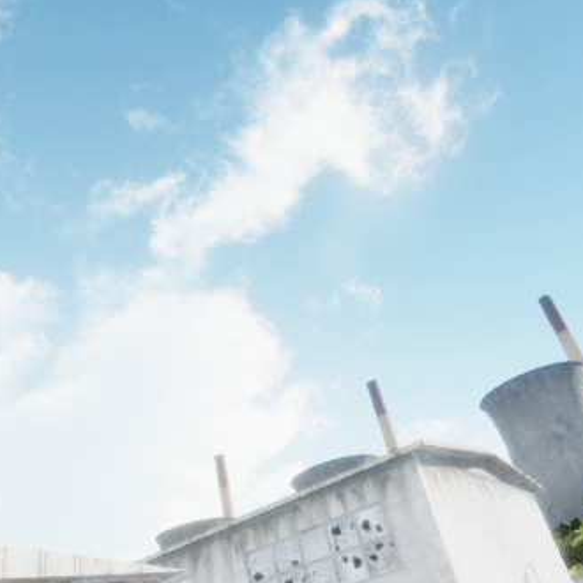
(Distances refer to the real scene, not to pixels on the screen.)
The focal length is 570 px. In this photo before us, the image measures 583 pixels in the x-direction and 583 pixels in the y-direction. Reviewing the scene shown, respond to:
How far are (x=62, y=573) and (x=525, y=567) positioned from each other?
785 inches

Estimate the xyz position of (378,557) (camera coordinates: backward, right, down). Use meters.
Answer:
(-32.26, 5.22, 16.20)

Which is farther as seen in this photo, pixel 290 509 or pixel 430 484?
pixel 290 509

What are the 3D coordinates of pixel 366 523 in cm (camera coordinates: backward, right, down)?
(-2820, 390, 1235)

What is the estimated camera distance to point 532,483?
2765cm

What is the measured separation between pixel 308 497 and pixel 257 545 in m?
2.58

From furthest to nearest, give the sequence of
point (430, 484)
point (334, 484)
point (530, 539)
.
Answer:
point (530, 539)
point (334, 484)
point (430, 484)

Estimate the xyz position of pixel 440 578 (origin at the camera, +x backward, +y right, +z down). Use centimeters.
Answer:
(-1516, 420, 824)

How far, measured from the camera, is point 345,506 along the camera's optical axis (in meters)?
17.6

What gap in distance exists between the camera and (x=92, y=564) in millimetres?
7428

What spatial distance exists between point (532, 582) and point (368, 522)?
29.3 feet

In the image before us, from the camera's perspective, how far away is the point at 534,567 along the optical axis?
22.1 metres

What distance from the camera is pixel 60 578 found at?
23.3 ft

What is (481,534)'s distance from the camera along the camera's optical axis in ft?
61.2

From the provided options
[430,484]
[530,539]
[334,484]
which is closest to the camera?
[430,484]

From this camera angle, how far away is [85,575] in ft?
23.8

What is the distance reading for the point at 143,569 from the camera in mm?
8045

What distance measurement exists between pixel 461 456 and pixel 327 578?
17451 mm

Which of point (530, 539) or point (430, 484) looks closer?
point (430, 484)

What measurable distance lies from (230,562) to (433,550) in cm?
751

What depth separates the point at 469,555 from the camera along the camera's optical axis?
656 inches

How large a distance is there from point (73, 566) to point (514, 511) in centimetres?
2208
